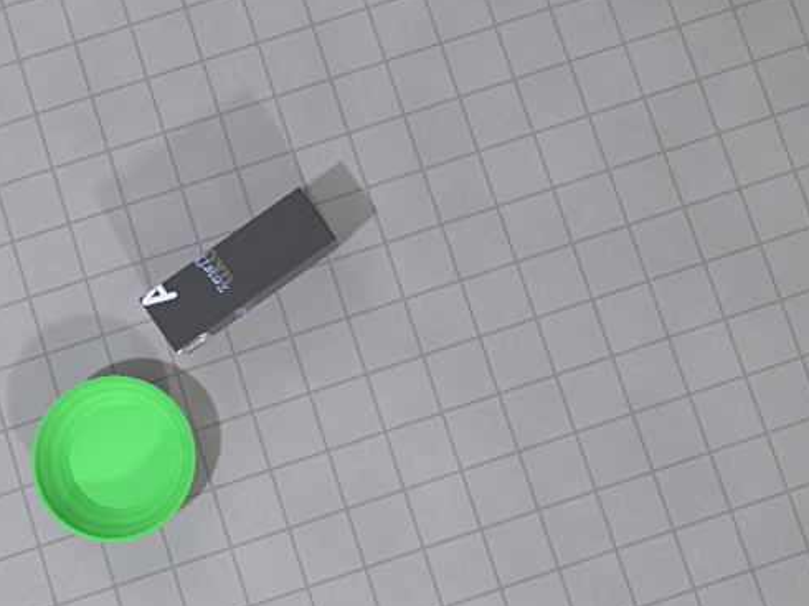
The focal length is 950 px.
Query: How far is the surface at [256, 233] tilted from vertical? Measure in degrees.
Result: 90 deg
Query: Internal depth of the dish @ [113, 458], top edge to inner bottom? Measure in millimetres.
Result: 14 millimetres
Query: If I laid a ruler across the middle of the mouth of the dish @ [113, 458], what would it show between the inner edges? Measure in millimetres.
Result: 71 millimetres
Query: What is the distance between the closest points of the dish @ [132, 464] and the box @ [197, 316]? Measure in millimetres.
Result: 19 millimetres
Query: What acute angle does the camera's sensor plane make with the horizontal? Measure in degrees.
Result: 5 deg
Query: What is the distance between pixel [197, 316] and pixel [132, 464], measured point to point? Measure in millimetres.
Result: 81 millimetres
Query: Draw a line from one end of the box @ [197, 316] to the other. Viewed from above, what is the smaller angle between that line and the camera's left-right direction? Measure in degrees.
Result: 36 deg
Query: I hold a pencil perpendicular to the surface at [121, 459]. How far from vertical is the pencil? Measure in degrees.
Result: 0 deg
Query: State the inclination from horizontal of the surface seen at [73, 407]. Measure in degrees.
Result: 51 deg
